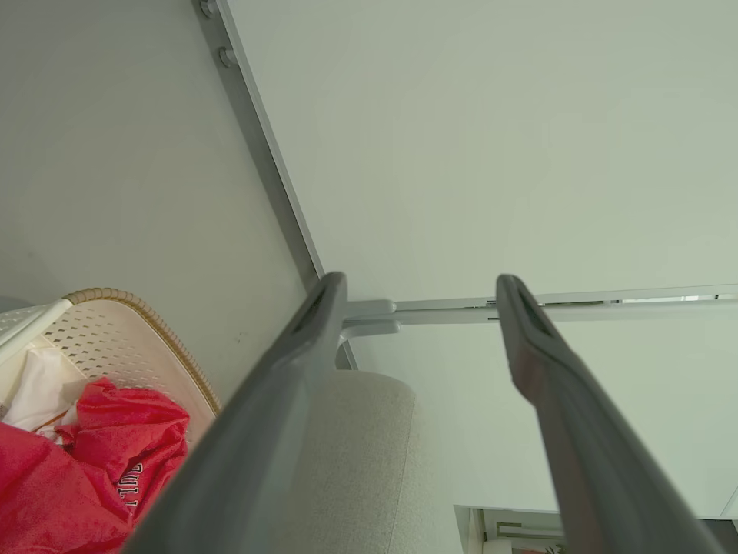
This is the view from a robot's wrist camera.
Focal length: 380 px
Assess if the spot at pixel (432, 275) is at a larger distance from the camera than the spot at pixel (171, 245). Answer: yes
Assess if the spot at pixel (61, 245) is at a larger distance from the camera than the spot at pixel (460, 82). Answer: no
Assess if the spot at pixel (30, 520) is at a larger distance from the camera than the spot at pixel (82, 282). Answer: no
